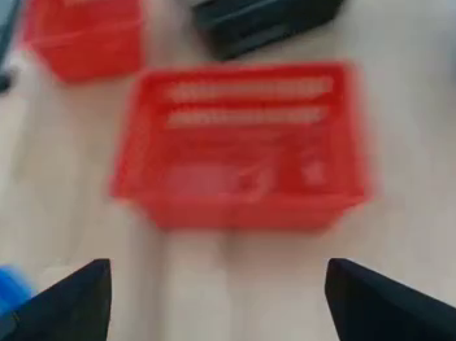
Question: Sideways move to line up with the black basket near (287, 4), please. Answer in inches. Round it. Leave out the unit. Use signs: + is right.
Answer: +3

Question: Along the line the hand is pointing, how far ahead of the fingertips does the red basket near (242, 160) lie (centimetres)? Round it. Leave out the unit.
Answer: 22

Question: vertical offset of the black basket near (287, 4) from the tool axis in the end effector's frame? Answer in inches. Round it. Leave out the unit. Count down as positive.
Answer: -4

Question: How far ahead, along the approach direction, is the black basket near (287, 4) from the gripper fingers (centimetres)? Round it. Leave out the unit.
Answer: 28

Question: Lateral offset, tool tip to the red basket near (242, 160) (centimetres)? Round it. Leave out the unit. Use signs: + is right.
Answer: +4

